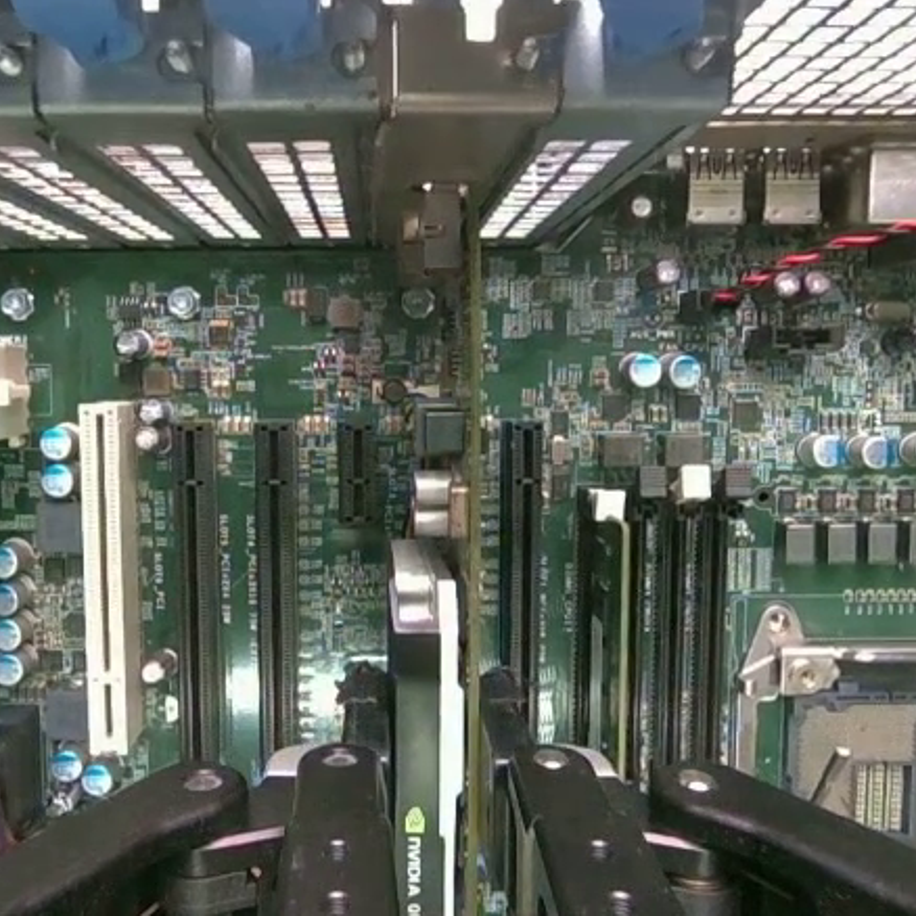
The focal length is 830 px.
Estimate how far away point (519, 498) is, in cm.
20.8
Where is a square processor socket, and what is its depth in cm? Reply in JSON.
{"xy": [879, 749], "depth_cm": 21.2}
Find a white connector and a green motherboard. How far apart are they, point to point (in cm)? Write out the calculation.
White connector: pixel (105, 563), depth ≈ 20.1 cm
Green motherboard: pixel (283, 362), depth ≈ 20.8 cm
Difference across the image ≈ 6.5 cm
Depth difference = 20.8 - 20.1 = 0.7 cm
Total distance = √(difference across the image² + depth difference²) = √(6.5² + 0.7²) = 6.5 cm
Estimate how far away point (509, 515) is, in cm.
20.9
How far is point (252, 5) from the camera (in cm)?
8.8
